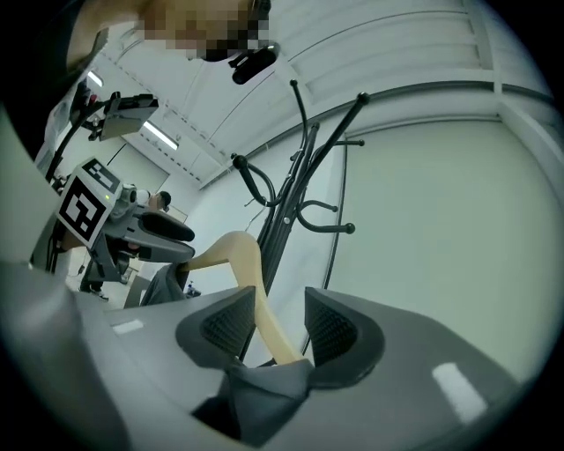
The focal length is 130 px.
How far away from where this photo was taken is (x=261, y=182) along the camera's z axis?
4.350 feet

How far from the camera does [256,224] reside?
104.3 centimetres

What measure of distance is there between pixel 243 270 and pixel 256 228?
0.87m

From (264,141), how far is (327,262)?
5.458 ft

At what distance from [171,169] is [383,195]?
4.74m

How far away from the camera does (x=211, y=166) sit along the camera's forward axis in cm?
277.9

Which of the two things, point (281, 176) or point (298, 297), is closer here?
point (298, 297)

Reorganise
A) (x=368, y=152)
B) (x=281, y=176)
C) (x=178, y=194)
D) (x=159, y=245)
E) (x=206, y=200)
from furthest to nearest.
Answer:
(x=178, y=194)
(x=206, y=200)
(x=281, y=176)
(x=368, y=152)
(x=159, y=245)

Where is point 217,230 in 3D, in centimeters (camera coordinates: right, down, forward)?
(-74.4, 9.7, 145.8)

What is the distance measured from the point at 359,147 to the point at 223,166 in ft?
7.64

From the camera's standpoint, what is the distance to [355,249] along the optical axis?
586 millimetres

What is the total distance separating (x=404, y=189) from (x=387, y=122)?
2.501ft

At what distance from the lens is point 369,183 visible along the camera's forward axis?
70.6 cm

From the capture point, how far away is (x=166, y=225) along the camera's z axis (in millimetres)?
193

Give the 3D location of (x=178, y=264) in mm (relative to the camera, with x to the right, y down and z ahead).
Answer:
(-193, 80, 208)

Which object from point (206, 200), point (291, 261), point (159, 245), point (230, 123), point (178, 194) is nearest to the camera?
point (159, 245)

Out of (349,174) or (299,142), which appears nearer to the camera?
(349,174)

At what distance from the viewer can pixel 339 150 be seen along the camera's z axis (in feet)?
3.06

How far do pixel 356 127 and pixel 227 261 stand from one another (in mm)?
1441

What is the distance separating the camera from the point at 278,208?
0.25m

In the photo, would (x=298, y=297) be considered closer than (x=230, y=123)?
Yes

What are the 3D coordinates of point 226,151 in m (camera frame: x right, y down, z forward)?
(-1.022, -1.322, 2.235)

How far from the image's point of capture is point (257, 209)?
1141 mm
